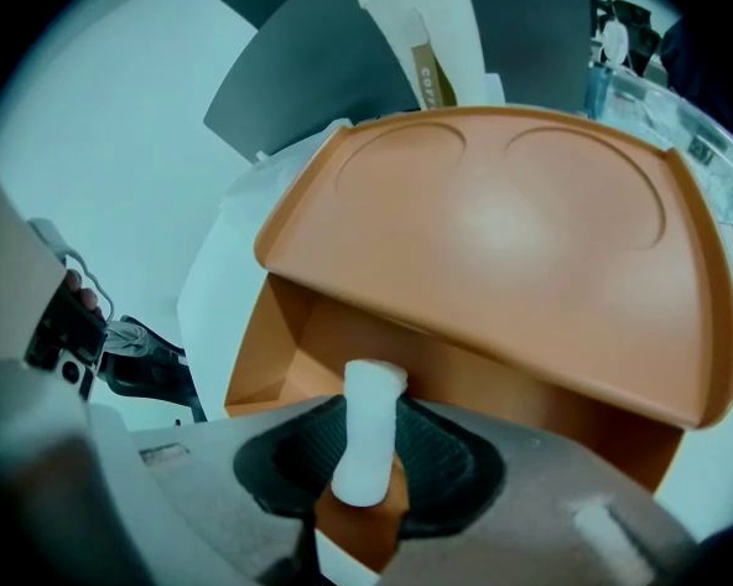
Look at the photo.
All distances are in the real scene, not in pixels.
Give me the direct distance from the spot at pixel (349, 205) to the spot at pixel (285, 367).
Answer:
around 14.8 centimeters
For this image, determine the depth of the spot at pixel (456, 322).
Answer:
around 5.9 centimeters
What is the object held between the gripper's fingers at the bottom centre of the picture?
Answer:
A white cylindrical object
Which one is closer to the lens, the small white cylinder at (369, 429) or the spot at pixel (248, 404), in this image?
Answer:
the small white cylinder at (369, 429)
Quick one: depth of the spot at pixel (365, 289)?
Answer:
around 7.9 centimeters
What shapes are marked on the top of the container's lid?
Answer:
Two rounded outlines
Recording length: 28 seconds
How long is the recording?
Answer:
28 seconds
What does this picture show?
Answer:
A gripper with black fingers holds a white cylindrical object over a partly open orange-brown container on a white surface.
